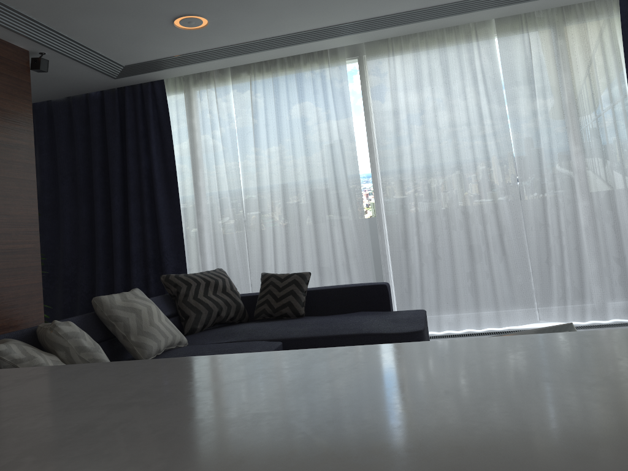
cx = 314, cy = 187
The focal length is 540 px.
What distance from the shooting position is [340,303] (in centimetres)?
410

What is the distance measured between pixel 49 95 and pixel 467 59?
3.94 m

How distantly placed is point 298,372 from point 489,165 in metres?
4.27

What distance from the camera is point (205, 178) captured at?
5.16 metres

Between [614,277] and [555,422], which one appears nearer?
[555,422]

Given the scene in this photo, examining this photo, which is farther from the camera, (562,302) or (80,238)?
(80,238)

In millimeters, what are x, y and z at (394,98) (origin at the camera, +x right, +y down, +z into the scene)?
(695, -765, 4668)

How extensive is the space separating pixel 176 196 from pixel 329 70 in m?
1.84

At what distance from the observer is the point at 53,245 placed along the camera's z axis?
17.6 ft

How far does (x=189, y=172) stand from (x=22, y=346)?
10.3 feet

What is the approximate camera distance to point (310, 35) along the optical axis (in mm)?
4474

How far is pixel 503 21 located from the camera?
180 inches

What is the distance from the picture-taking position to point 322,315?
412 cm

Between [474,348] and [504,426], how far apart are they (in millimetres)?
196

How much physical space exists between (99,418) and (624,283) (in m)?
4.63

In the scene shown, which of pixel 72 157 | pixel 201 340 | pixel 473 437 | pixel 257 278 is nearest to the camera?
pixel 473 437

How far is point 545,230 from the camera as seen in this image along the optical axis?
4337mm

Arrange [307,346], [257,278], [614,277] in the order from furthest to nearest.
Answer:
[257,278]
[614,277]
[307,346]

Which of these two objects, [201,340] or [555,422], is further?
[201,340]

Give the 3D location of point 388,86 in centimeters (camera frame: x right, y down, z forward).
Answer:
(66, -89, 478)

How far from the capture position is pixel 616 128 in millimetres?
4312

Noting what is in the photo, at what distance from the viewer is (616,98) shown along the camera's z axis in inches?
172

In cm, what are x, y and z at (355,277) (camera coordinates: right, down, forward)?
(36, 79, 473)
